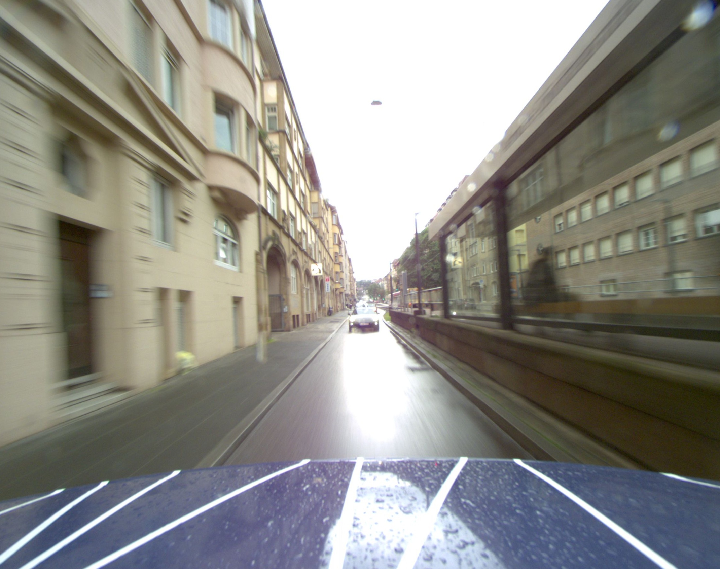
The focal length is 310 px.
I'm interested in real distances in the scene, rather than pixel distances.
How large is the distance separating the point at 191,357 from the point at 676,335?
28.2 feet

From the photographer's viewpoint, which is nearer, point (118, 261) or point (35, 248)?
point (35, 248)

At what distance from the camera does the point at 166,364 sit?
6662 millimetres

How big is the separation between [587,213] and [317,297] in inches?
973

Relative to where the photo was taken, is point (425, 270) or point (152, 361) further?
point (425, 270)

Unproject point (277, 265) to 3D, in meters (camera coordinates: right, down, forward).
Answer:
(-4.67, -1.00, 17.53)

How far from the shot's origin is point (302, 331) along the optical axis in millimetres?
18373

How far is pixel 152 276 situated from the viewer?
20.9 ft

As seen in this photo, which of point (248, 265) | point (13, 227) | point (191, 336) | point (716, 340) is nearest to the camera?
point (716, 340)

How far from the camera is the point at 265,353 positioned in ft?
33.9

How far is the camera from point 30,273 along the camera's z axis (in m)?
3.87

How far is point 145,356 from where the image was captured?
564 cm

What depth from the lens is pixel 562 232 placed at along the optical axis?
2854 cm

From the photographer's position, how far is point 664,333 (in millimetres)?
2348

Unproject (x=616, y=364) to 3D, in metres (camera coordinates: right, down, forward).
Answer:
(2.49, 0.79, 2.91)

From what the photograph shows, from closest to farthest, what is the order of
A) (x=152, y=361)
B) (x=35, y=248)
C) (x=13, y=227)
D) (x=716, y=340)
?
(x=716, y=340)
(x=13, y=227)
(x=35, y=248)
(x=152, y=361)

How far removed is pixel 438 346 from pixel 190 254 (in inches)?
277

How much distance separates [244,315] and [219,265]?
7.27ft

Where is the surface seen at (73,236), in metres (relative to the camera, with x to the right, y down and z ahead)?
(-4.68, -0.78, 5.09)

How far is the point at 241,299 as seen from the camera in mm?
10864

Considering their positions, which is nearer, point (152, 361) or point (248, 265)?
point (152, 361)

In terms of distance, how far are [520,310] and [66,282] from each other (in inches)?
276

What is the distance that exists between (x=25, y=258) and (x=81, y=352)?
1.95 m
